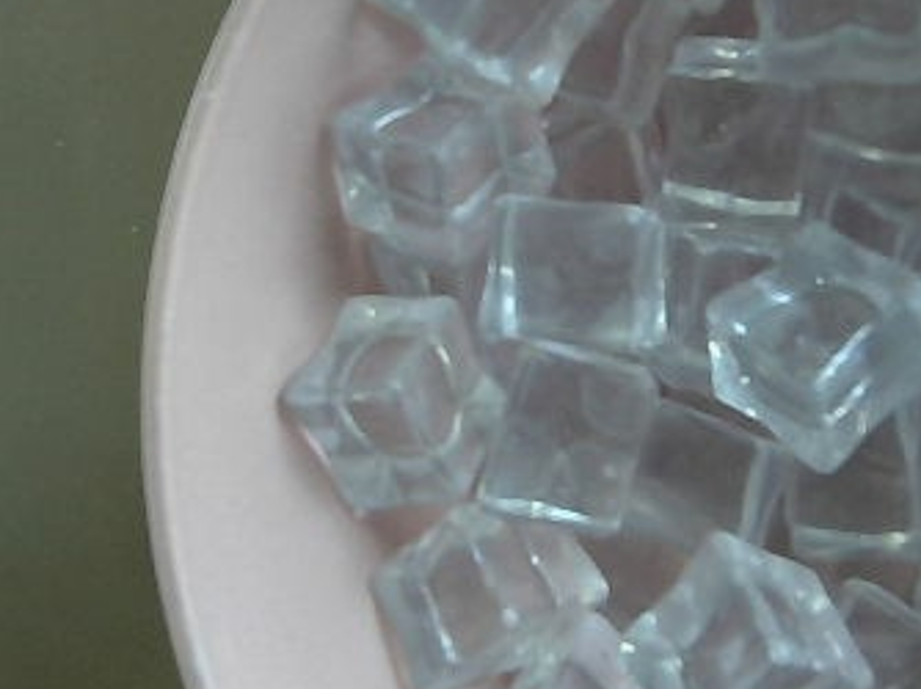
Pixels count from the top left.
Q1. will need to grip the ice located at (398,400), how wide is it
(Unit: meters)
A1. My estimate is 0.027 meters.

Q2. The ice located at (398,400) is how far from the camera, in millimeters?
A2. About 182 millimeters.

